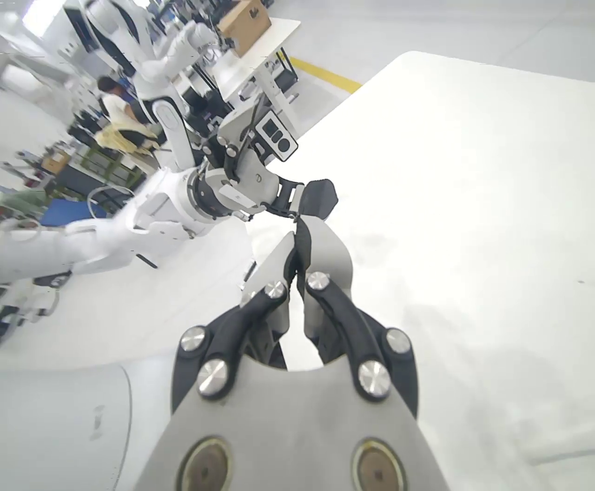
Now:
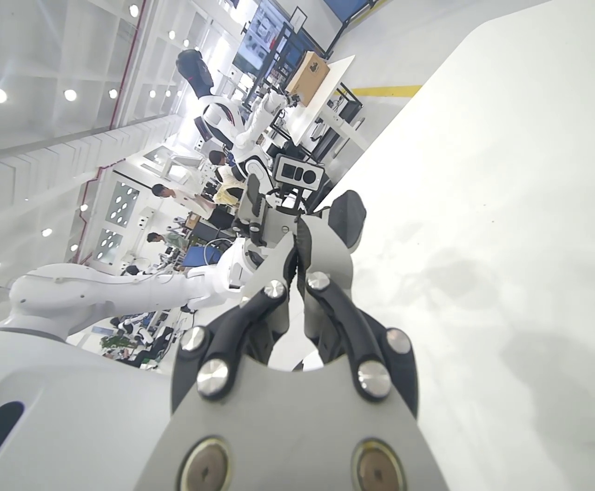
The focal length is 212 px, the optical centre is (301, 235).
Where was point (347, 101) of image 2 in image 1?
[284, 69]
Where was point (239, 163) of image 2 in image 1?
[143, 101]
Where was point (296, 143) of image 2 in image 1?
[226, 98]
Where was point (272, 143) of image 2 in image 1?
[191, 87]
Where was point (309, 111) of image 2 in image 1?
[244, 65]
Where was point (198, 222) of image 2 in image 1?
[66, 166]
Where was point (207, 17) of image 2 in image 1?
out of view
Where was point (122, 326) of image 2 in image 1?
out of view
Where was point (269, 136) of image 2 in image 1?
[187, 76]
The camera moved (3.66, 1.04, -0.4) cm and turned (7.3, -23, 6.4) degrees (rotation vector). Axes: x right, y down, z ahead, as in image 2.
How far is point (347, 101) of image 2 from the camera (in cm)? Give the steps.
Same point in image 1: (284, 69)
Lens distortion: small
With the camera's turn undone = (284, 69) rotated by (-7.3, 23, -6.4) degrees = (353, 103)
Shift in x = 353 - 347 = 6 px, too small to triangulate
Depth ~ 242.6 cm
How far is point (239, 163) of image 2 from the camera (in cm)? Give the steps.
Same point in image 1: (143, 101)
Lens distortion: small
With the camera's turn undone = (143, 101) rotated by (-7.3, 23, -6.4) degrees = (245, 166)
Shift in x = 245 - 239 = 6 px, too small to triangulate
Depth ~ 177.7 cm
